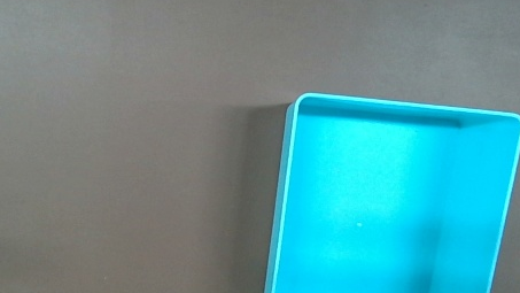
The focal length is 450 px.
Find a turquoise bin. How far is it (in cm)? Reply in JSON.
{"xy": [394, 233], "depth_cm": 57.9}
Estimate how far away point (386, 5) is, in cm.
53.1
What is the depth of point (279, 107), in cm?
55.3
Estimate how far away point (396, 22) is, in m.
0.534
